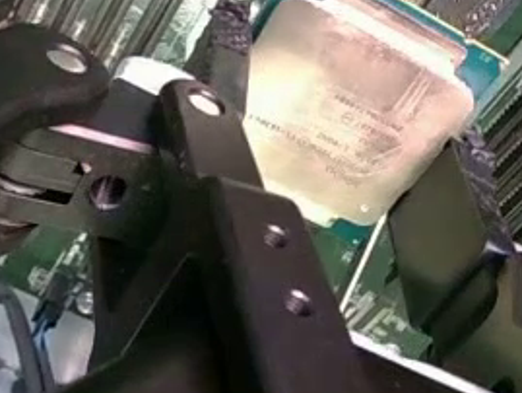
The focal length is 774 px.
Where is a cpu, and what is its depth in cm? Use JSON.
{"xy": [361, 86], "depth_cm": 14.1}
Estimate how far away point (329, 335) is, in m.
0.076
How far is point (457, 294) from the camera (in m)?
0.131
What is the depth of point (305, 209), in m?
0.158
